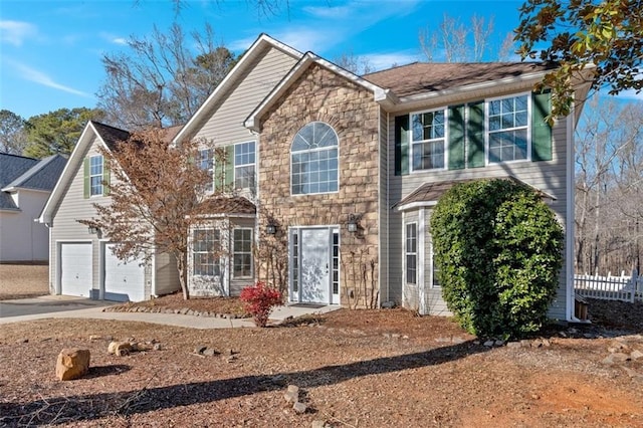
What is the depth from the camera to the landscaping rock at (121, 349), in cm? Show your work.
Edge pixels: (107, 348), (132, 349)
True size parallel to the image plane ~ 36.4 cm
Size in pixels = sqrt((132 - 107)**2 + (349 - 348)**2) = 25 px
Focal length ~ 400 px
Distance = focal length * true size / size in pixels = 400 * 36.4 / 25 = 582.4 cm
